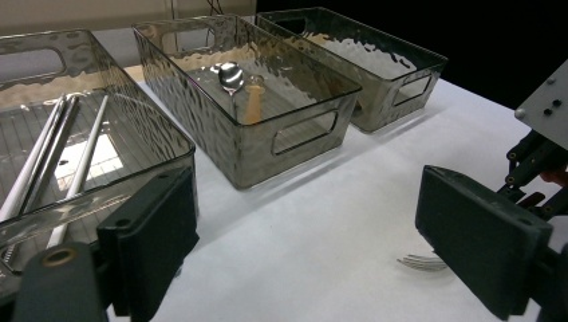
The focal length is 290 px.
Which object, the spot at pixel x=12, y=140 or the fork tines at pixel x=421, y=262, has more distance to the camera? The spot at pixel x=12, y=140.
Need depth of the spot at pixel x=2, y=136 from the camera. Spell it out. Twenty-nine centimetres.
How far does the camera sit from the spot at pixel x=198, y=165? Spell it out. Thirty centimetres.
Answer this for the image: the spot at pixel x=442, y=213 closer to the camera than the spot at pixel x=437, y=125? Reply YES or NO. YES.
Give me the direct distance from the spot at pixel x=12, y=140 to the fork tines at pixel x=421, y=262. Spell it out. Forty centimetres.
